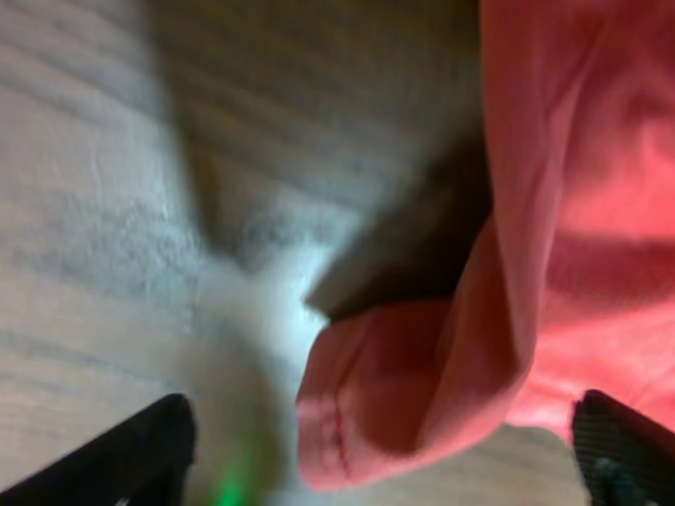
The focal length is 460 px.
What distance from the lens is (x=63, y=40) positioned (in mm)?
98

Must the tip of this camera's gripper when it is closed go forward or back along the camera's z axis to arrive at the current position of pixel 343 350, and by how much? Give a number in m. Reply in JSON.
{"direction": "forward", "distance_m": 0.032}

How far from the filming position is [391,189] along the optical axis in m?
0.116

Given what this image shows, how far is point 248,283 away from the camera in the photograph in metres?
0.131

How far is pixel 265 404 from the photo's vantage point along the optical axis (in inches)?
6.18

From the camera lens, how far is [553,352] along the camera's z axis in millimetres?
143

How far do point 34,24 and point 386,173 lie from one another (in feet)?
0.258

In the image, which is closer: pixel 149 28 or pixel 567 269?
pixel 149 28

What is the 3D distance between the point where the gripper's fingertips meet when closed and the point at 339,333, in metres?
0.040

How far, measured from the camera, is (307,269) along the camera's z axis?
0.423 ft

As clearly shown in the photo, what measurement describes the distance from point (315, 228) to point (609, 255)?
0.084 m

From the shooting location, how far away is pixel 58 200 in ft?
0.384

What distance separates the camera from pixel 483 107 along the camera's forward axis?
0.105 m

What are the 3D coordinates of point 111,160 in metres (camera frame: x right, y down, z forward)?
(-0.052, -0.021, 0.112)

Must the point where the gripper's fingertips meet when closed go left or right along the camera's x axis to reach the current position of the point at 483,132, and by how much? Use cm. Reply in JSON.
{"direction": "right", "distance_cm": 2.7}

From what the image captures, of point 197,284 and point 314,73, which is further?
point 197,284

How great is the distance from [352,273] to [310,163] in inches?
1.34

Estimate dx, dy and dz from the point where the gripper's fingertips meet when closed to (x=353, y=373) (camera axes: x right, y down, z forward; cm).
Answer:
(-0.5, -0.2, 2.6)

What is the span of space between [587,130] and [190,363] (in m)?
0.130

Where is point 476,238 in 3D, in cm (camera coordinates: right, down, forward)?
(3.9, -0.4, 12.4)

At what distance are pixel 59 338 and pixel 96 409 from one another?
0.102ft

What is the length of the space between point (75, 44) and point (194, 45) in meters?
0.024

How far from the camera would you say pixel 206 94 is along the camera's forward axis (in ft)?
0.341

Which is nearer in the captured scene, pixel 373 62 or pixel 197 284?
pixel 373 62

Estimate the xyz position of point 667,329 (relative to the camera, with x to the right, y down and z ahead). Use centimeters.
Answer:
(10.9, 2.5, 14.0)
